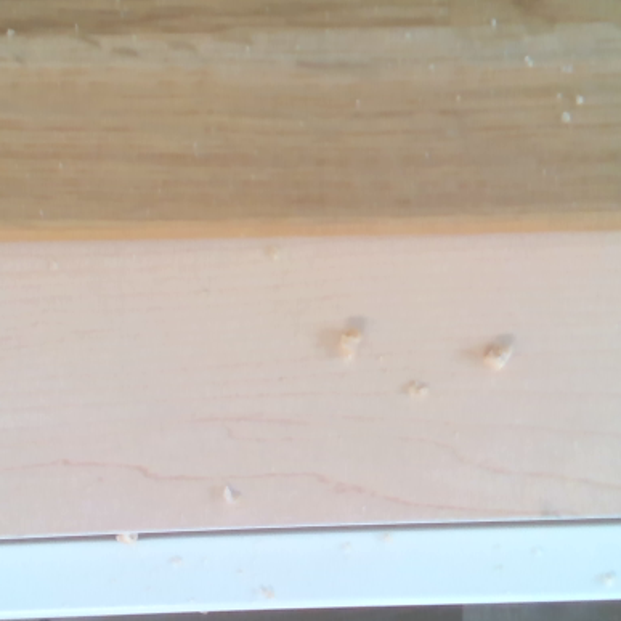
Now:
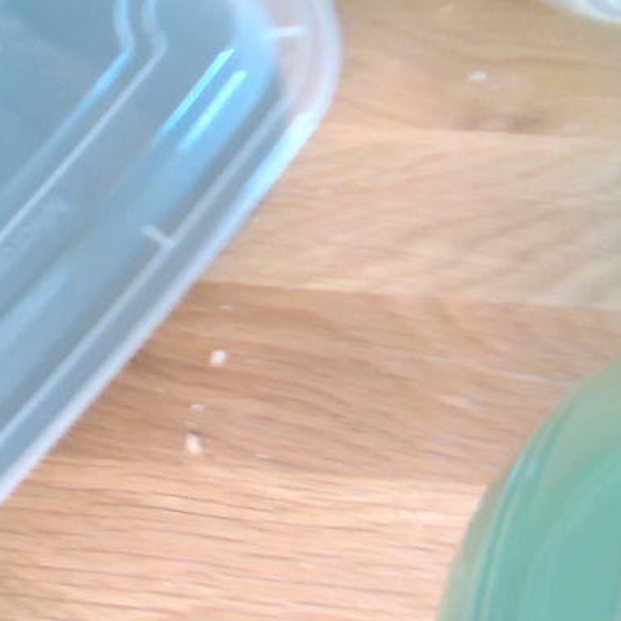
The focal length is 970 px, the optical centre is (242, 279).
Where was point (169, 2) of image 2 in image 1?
out of view
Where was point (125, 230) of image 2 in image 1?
out of view
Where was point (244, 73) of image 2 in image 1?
out of view
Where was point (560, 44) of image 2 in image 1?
out of view
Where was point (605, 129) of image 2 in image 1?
out of view
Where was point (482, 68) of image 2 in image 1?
out of view
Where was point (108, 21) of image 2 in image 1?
out of view
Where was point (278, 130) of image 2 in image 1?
out of view
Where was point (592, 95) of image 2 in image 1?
out of view
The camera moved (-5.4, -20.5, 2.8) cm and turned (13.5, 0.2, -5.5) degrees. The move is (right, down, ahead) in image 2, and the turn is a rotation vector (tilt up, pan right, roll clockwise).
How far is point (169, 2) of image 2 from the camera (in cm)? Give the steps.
Match in image 1: out of view, so can't triangulate
Depth ~ 21.3 cm
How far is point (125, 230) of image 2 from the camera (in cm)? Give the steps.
Match in image 1: out of view, so can't triangulate
Depth ~ 20.1 cm
